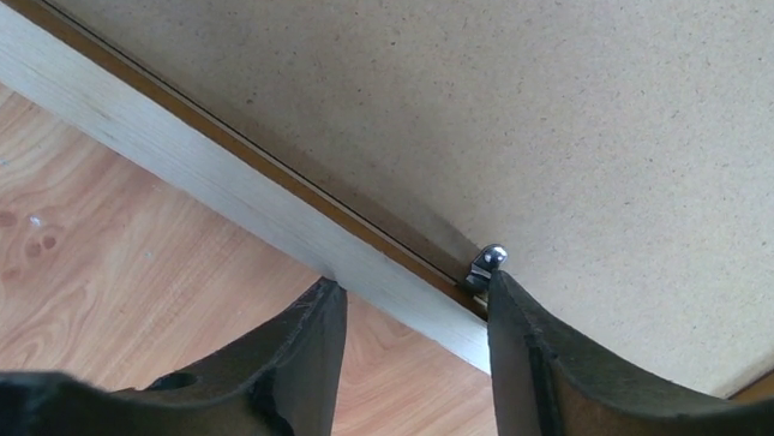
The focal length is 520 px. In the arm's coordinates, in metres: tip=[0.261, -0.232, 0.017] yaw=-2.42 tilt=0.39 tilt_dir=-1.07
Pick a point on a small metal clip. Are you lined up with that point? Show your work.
Small metal clip: pixel (486, 263)
Where the gripper would land: (416, 280)
Error right in the picture ≈ 0.020 m
Error up in the picture ≈ 0.002 m
Picture right, in the arm's axes = (cos(yaw), sin(yaw)) = (cos(-2.42), sin(-2.42)) = (-0.751, -0.661)
Picture up, in the arm's axes = (-sin(yaw), cos(yaw)) = (0.661, -0.751)
Move = error right × picture right + error up × picture up = 0.020 × (-0.751, -0.661) + 0.002 × (0.661, -0.751) = (-0.014, -0.015) m
Goal = tip + move = (0.261, -0.232) + (-0.014, -0.015) = (0.247, -0.247) m
Length of the move = √((-0.014)² + (-0.015)²) = 0.021 m
Lined up (within 0.02 m)? 0.021 ≥ 0.02, so no
